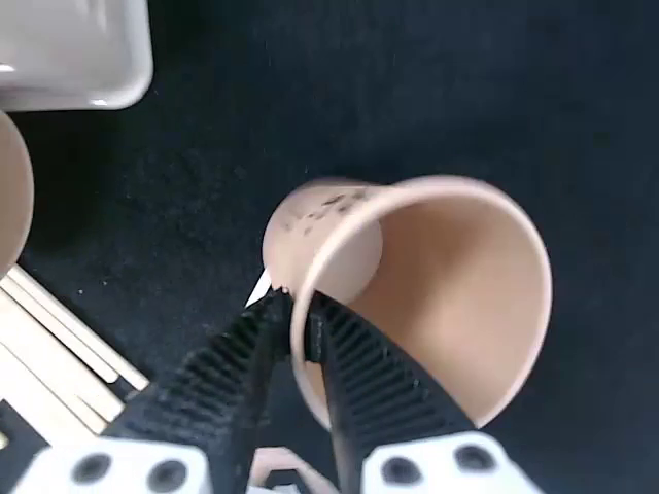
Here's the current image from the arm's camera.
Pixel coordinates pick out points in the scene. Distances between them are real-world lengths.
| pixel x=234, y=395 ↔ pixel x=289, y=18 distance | 16.3 cm |
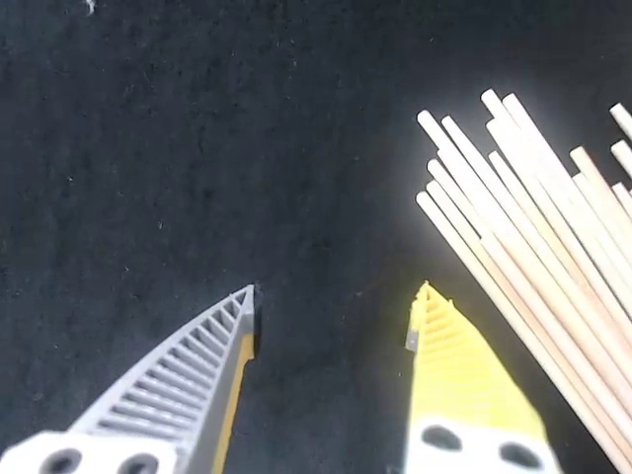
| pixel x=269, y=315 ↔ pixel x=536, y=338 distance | 11.9 cm |
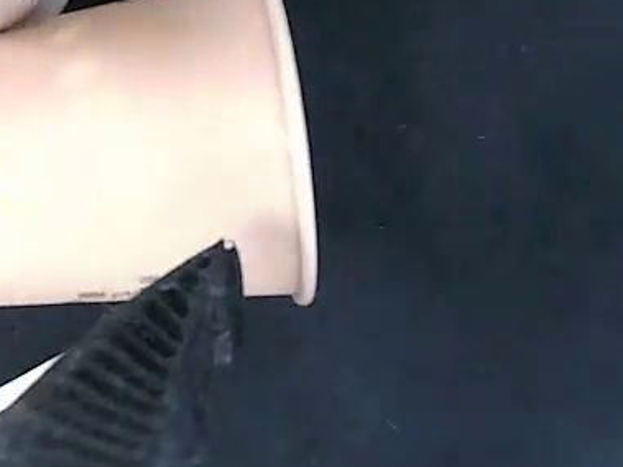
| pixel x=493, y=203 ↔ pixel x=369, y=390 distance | 6.7 cm |
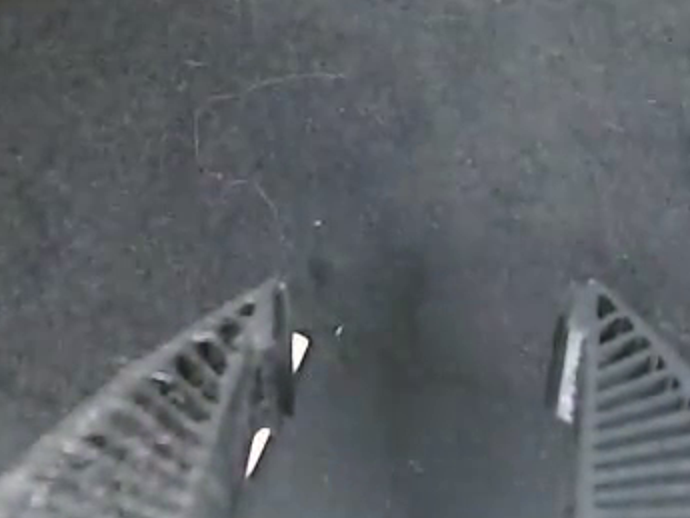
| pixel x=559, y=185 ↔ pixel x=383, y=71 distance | 4.1 cm |
